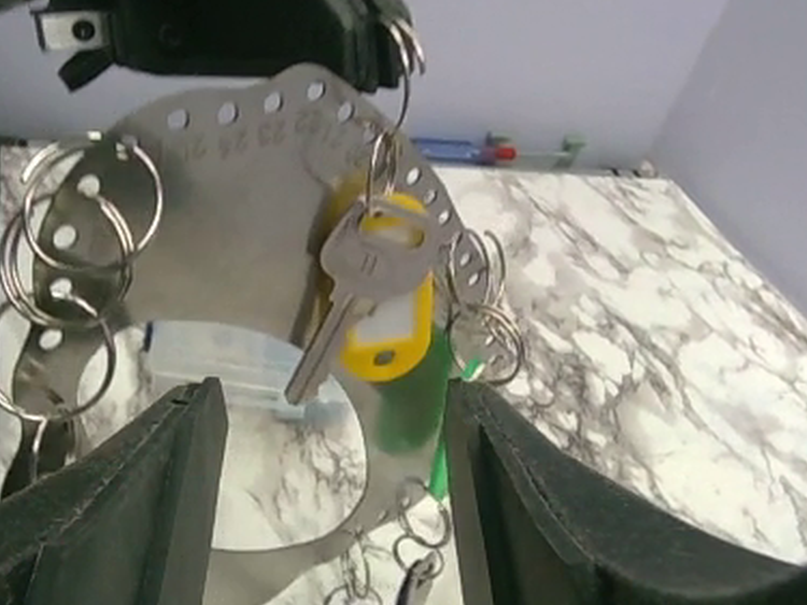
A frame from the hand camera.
From the jaws, how far left or right is the silver key at (373, 265) in mm?
8 millimeters to the right
how far is the perforated plate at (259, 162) away from the gripper tips
1: 76 millimeters
2: 20 millimeters
3: 31 millimeters
4: 48 millimeters
4
How far across, left or right, is the yellow tag from the jaws in mm?
12 millimeters to the right
The yellow tag — how far ahead of the fingertips along the approach axis?
1: 58 millimeters
2: 27 millimeters
2
how much further forward from fingertips to the silver key at (373, 265)
1: 35 millimeters
2: 76 millimeters
1
